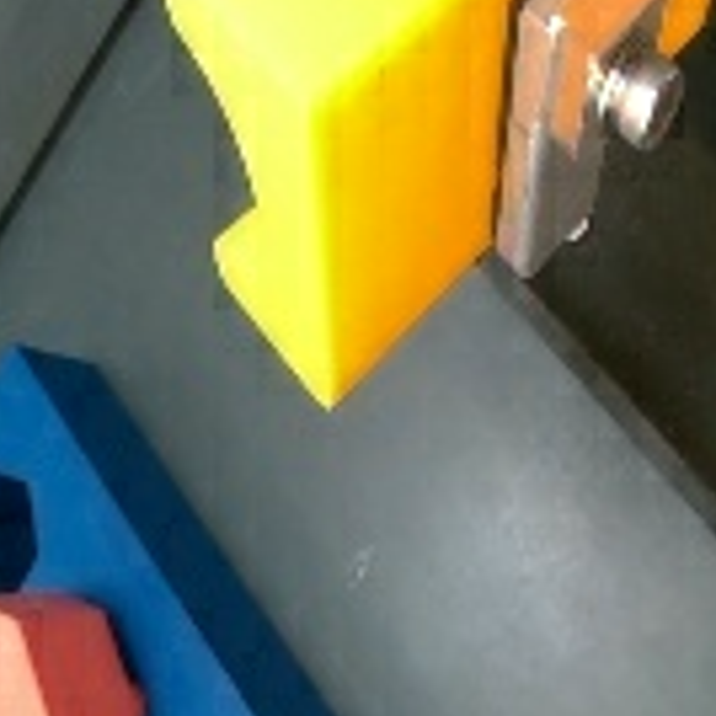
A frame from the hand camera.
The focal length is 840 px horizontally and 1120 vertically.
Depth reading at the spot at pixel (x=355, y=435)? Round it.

0.35 metres

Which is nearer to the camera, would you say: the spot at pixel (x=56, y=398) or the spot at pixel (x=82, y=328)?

the spot at pixel (x=56, y=398)

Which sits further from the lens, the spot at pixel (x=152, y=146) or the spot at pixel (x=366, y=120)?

the spot at pixel (x=152, y=146)

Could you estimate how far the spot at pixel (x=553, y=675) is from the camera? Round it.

0.30 metres

